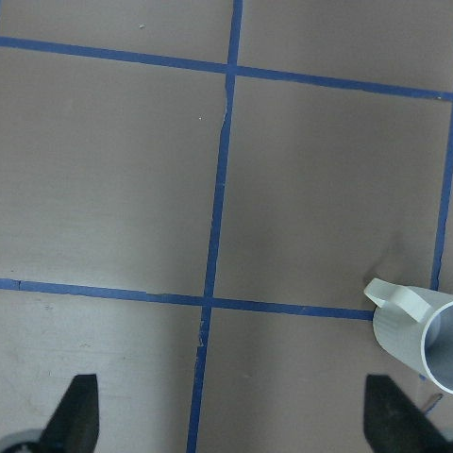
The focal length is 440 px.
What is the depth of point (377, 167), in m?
0.460
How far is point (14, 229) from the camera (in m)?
0.436
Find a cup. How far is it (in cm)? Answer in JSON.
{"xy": [440, 332], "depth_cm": 46.6}
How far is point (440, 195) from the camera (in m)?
0.466
